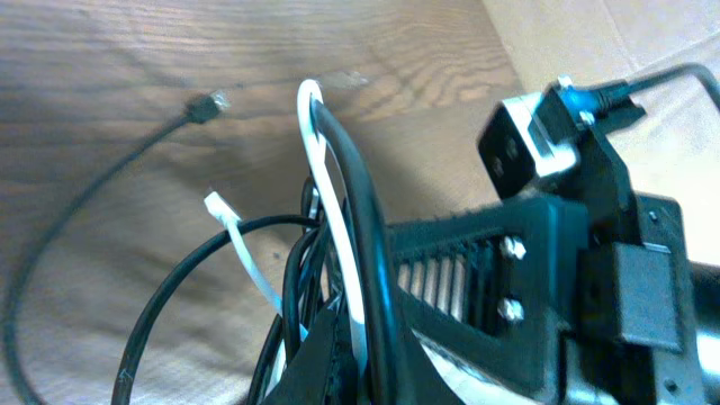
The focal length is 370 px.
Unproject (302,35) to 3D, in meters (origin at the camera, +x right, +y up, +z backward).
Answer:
(-0.059, 0.161, -0.350)

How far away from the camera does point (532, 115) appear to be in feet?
0.536

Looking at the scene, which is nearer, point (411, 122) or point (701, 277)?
point (701, 277)

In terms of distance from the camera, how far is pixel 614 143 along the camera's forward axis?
645 millimetres

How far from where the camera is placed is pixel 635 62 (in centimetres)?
59.7

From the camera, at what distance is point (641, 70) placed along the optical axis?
0.594 m

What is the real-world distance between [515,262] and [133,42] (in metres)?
0.267

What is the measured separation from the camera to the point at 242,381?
0.718 feet

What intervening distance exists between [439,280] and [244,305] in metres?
0.155

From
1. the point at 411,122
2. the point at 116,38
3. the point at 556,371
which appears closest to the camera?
the point at 556,371

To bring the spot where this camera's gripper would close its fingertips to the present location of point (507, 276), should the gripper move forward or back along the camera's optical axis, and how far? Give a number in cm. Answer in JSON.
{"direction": "forward", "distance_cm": 2.1}

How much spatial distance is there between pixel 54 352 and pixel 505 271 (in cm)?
20.4

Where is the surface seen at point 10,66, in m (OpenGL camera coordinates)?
(-0.187, 0.072, -0.193)

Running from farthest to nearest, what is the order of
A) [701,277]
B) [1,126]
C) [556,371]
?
1. [1,126]
2. [701,277]
3. [556,371]

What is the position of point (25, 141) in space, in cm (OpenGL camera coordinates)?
(-17.5, 3.2, -18.7)

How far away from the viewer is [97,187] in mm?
202

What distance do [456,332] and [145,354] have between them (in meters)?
0.170

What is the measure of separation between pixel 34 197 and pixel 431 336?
0.204 meters

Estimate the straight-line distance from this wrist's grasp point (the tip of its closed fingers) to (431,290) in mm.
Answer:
39

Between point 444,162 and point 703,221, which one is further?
point 703,221

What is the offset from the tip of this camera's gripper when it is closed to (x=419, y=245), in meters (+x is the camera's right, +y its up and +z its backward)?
(0.020, 0.019, -0.031)

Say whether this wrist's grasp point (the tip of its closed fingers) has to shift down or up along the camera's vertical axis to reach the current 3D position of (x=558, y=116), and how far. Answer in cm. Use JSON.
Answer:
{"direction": "up", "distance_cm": 7.1}

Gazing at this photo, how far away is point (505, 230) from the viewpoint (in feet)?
0.397

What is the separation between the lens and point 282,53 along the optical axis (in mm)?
326

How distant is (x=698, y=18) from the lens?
53.8cm

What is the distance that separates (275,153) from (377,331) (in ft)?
0.762
